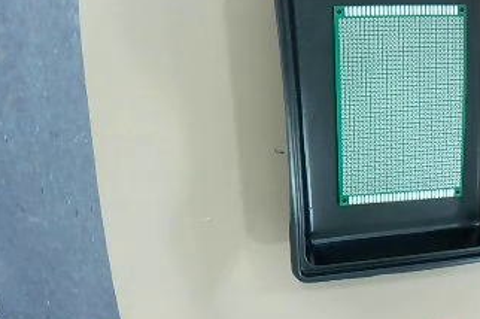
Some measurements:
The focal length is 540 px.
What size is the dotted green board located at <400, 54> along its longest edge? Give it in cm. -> 11.9 cm
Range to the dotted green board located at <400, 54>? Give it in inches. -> 11.9 in
